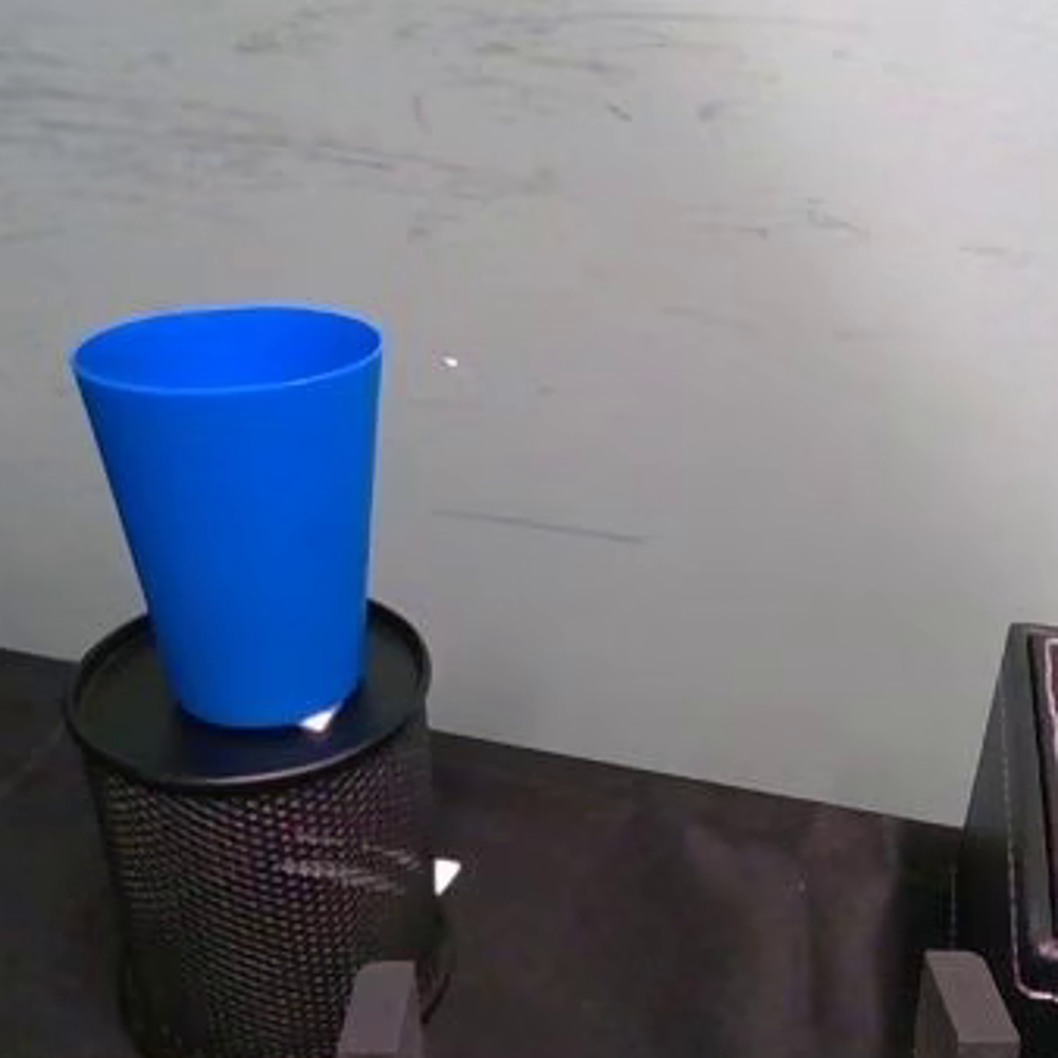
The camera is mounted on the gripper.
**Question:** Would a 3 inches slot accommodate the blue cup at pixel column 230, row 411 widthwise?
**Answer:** Yes.

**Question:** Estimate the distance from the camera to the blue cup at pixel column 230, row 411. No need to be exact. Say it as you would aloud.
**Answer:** Nine inches.

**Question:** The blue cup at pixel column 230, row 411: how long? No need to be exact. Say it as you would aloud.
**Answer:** Four inches.

